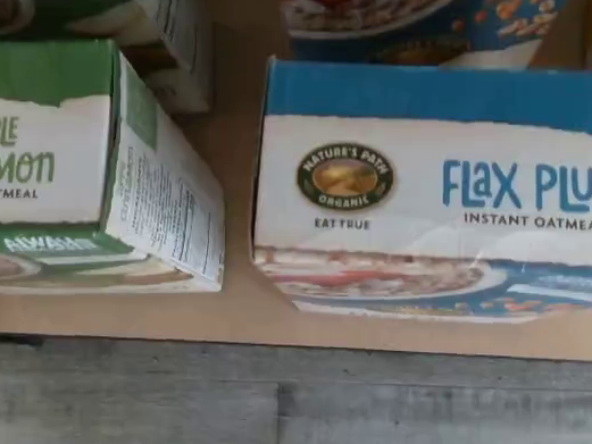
**Would you say the spot at 393,257 sits under 91 mm away from the camera?**
No.

**What depth would a depth sensor at the camera report for the spot at 280,153? Answer in mm. Roughly is fine. Leave out the unit.**
210

**What's farther from the viewpoint: the spot at 292,227 or the spot at 26,392?**
spot at 26,392

**Compute the depth of the spot at 423,257 in camera coordinates. Answer in mm. Roughly is fine. Leave out the unit.**
201

**What's the depth of the spot at 364,3 in this frame? Answer in mm. Roughly is fine. Leave out the unit.**
284

**Guess how far the spot at 440,199 is from the lens. Answer in mm. Roughly is fine. Leave out the unit.**
202

**need distance the spot at 292,227 to the spot at 280,153
Answer in mm. Roughly is fine. Leave out the unit.**
23

